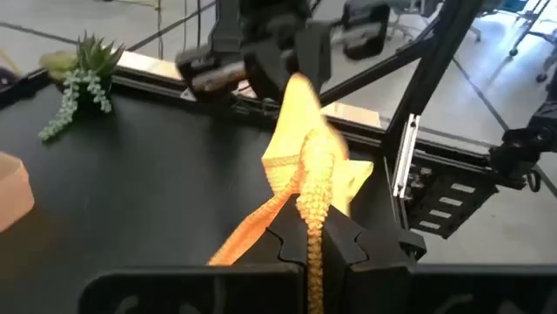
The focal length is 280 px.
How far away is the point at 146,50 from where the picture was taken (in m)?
2.683

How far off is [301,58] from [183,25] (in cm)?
363.9

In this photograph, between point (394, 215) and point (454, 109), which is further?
point (454, 109)

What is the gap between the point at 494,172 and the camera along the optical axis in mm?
565

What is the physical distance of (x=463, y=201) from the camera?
598 mm

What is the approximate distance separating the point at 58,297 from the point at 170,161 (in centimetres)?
22.8

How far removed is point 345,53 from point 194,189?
11.55 inches

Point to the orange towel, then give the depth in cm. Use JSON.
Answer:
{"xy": [311, 205], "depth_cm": 8.8}

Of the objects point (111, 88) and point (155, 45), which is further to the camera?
point (155, 45)

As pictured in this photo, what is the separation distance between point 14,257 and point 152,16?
3.781 m

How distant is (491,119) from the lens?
2826 mm

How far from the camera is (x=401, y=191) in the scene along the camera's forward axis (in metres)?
0.499

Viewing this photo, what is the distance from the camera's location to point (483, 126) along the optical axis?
268.5 cm

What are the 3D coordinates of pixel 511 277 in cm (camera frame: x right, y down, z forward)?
(2.9, 1.5, 3.5)

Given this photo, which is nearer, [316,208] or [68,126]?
[316,208]

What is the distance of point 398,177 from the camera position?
0.505 metres

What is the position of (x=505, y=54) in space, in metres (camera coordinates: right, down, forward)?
(3.295, -1.538, 4.086)

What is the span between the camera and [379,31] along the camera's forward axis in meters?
0.246
